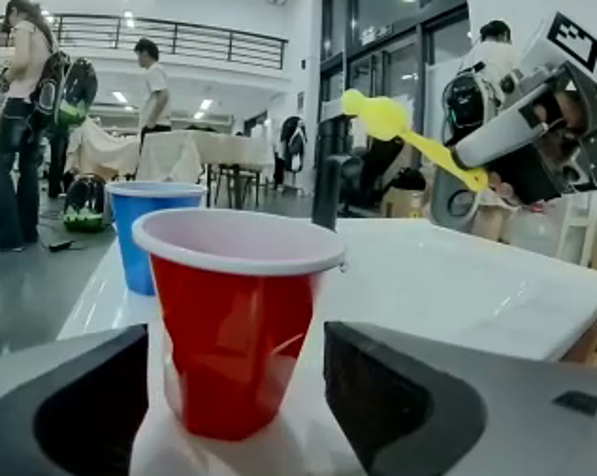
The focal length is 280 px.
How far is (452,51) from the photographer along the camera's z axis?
2.780m

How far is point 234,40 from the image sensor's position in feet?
16.362

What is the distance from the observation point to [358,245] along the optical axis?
43.9 centimetres

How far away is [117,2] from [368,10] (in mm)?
4717

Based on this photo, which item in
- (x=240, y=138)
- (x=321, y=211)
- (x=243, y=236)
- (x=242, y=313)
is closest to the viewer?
(x=242, y=313)

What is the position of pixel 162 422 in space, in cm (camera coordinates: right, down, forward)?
(-5.4, 8.1, 10.5)

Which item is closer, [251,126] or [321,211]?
[321,211]

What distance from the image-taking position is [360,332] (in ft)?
0.285

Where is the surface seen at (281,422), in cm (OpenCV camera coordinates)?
(-0.5, 8.4, 12.1)

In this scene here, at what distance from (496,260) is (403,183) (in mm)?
2203

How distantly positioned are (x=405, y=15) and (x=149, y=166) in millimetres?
3746

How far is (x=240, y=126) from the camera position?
231.90 inches

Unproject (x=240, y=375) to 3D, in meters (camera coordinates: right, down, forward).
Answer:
(-0.017, 0.044, 0.086)

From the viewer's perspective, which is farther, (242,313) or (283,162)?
(283,162)

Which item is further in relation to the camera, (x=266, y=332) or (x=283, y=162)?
(x=283, y=162)

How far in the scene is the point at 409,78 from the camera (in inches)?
131.49

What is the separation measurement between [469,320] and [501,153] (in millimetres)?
146

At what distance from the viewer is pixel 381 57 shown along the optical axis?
3.663m

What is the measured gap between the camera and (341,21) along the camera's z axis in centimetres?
435.6

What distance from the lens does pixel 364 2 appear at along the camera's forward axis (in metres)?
3.806

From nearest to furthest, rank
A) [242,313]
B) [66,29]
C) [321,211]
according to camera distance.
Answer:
[242,313] → [321,211] → [66,29]

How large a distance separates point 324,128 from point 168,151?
149.3cm

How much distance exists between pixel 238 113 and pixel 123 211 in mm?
6348
